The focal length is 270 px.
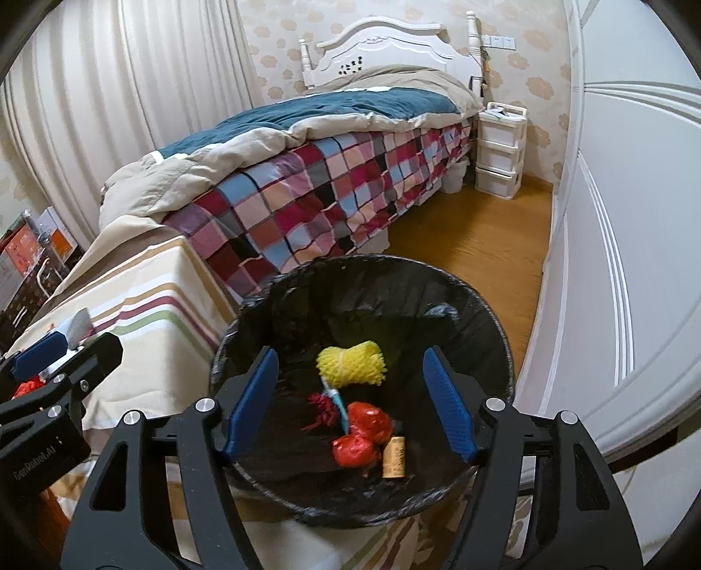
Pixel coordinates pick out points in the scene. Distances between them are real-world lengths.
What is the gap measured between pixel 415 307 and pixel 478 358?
3.66 inches

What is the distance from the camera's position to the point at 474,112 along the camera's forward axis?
1178 millimetres

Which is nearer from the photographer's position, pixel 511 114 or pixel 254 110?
pixel 511 114

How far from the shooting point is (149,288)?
21.9cm

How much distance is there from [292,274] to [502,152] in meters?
1.570

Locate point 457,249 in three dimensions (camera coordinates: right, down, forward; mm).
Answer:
(493, -163, 1175)

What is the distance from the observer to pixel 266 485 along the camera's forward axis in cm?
15.5

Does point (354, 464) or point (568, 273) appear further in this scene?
point (568, 273)

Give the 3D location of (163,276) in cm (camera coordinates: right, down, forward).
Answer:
(-19.3, -0.9, 23.1)

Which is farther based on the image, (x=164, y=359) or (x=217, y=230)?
(x=217, y=230)

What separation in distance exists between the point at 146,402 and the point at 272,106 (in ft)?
6.169

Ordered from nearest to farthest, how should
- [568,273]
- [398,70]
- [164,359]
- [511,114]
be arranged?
[164,359] < [568,273] < [511,114] < [398,70]

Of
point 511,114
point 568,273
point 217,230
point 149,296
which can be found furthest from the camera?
point 511,114

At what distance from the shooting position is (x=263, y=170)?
508 millimetres

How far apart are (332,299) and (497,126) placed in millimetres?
1524

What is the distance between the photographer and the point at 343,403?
0.966 ft

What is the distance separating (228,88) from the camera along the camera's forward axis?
5.436ft

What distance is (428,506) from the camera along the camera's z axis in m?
0.121

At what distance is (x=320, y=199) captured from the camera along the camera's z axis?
644 millimetres

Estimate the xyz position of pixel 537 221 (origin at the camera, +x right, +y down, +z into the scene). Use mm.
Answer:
(1070, -363, 1252)

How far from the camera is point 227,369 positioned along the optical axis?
23.7 centimetres

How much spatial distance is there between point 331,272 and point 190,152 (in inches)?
22.31

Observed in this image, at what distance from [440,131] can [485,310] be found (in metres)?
1.124
